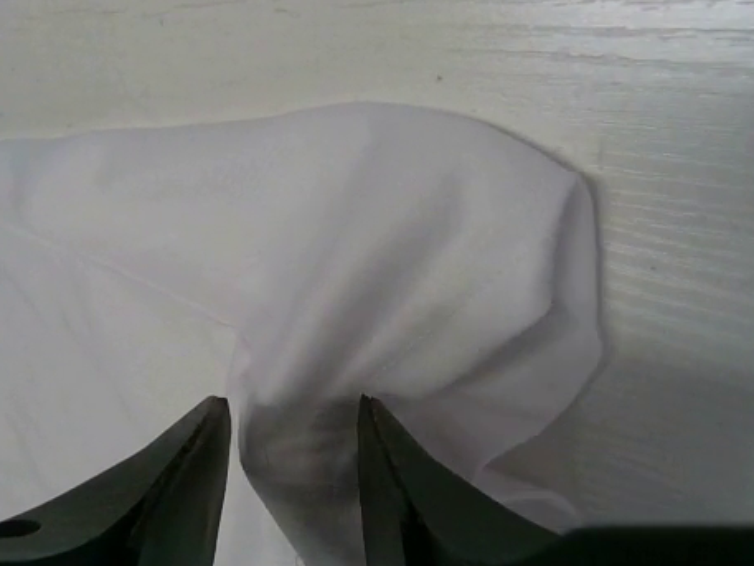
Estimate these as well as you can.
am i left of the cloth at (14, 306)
no
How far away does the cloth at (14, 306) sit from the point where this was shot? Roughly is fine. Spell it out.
twenty-eight centimetres
